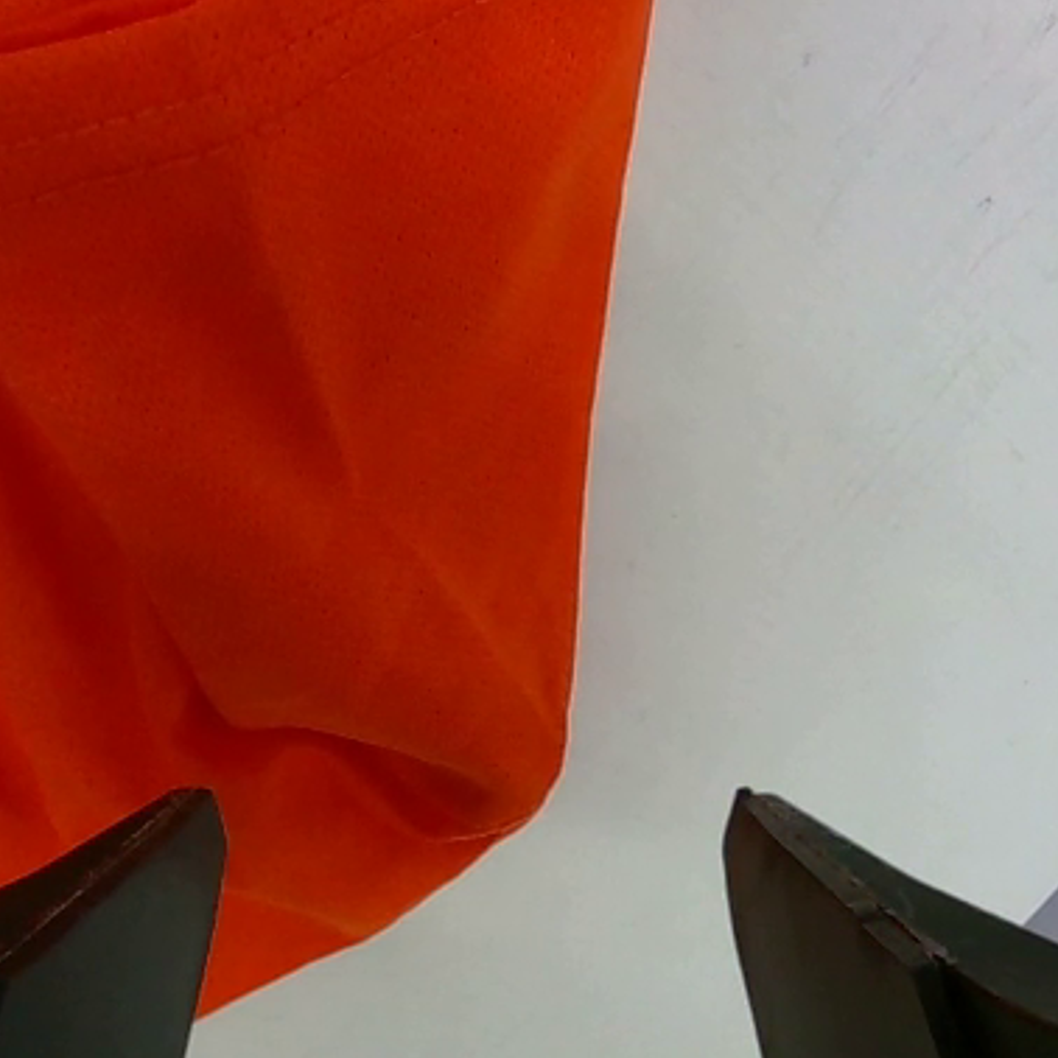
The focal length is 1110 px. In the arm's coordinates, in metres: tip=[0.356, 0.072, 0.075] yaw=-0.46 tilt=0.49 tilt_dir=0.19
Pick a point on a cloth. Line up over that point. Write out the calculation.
Cloth: pixel (85, 415)
Where the gripper would land: (364, 657)
Error right in the picture ≈ -0.036 m
Error up in the picture ≈ 0.044 m
Picture right, in the arm's axes = (cos(yaw), sin(yaw)) = (cos(-0.46), sin(-0.46)) = (0.896, -0.444)
Picture up, in the arm's axes = (-sin(yaw), cos(yaw)) = (0.444, 0.896)
Move = error right × picture right + error up × picture up = -0.036 × (0.896, -0.444) + 0.044 × (0.444, 0.896) = (-0.013, 0.055) m
Target = tip + move = (0.356, 0.072) + (-0.013, 0.055) = (0.343, 0.127) m
Distance to move = √((-0.013)² + 0.055²) = 0.057 m
Already lined up (within 0.02 m)? 0.057 ≥ 0.02, so no
